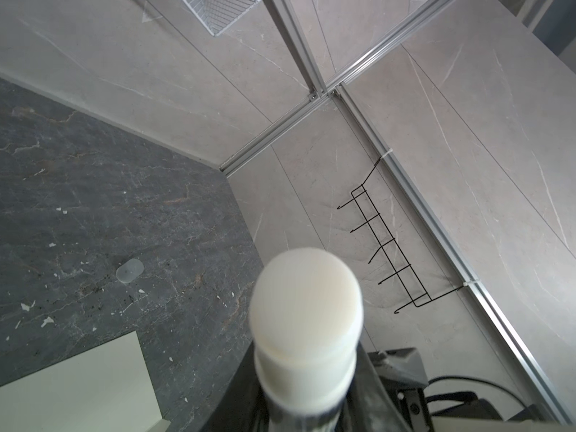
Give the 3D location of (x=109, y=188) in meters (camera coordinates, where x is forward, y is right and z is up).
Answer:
(0.441, -0.306, 0.046)

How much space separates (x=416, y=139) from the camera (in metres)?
0.658

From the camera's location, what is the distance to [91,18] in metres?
0.392

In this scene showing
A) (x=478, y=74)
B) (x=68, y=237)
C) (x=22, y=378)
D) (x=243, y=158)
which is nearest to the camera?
(x=22, y=378)

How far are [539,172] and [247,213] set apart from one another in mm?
824

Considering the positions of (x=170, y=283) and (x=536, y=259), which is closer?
(x=170, y=283)

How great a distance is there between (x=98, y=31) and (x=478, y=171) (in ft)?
2.781

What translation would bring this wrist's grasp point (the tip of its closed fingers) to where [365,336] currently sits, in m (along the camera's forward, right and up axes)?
(0.572, 0.212, -0.263)

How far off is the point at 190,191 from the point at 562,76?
96.5 cm

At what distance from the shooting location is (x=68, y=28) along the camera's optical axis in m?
0.391

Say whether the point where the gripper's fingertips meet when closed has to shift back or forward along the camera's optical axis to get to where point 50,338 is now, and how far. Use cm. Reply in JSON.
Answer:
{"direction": "forward", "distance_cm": 19.2}

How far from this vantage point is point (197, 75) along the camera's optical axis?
549mm

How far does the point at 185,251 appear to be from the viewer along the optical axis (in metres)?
0.514

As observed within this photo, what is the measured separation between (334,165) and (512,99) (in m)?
0.489

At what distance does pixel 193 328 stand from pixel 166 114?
1.504 feet

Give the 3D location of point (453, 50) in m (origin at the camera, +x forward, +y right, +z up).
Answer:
(0.638, 0.476, 0.446)

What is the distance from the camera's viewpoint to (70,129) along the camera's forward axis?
434 millimetres

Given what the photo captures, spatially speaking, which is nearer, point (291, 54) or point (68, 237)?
point (68, 237)

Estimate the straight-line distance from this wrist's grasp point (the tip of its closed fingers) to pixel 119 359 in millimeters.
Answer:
340

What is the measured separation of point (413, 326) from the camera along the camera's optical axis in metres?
0.622

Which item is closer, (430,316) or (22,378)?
(22,378)

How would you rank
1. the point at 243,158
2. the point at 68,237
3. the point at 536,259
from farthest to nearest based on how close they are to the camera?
the point at 243,158
the point at 536,259
the point at 68,237

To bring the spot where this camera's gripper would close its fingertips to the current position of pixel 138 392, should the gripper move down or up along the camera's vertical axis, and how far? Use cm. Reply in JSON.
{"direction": "down", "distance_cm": 16.0}

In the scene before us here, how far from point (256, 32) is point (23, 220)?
50.2 cm

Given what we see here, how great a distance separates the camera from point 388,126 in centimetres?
69.3

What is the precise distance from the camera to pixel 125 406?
0.311 meters

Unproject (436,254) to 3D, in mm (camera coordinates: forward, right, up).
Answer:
(612, 394, -95)
